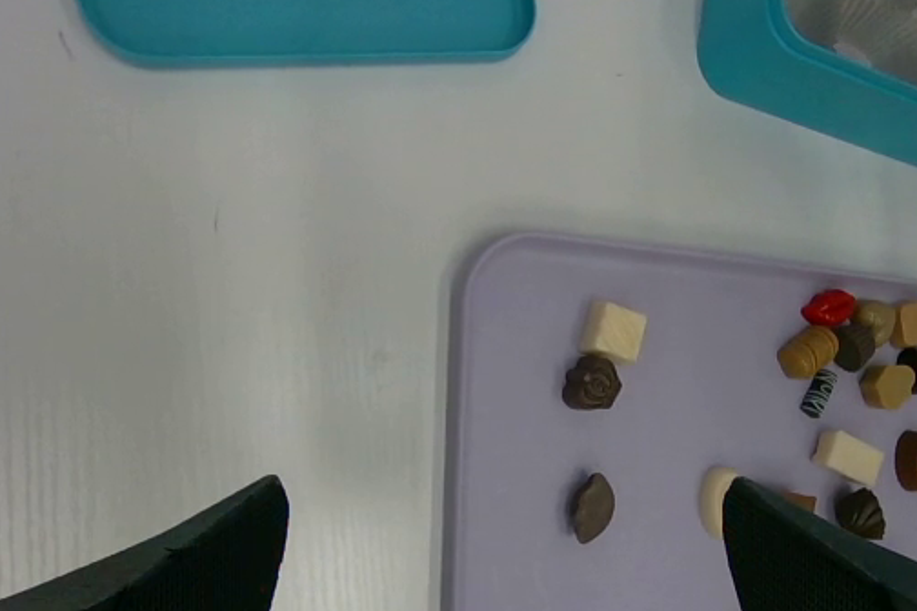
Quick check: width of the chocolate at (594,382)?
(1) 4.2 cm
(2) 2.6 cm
(2)

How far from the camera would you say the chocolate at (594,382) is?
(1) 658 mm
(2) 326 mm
(2)

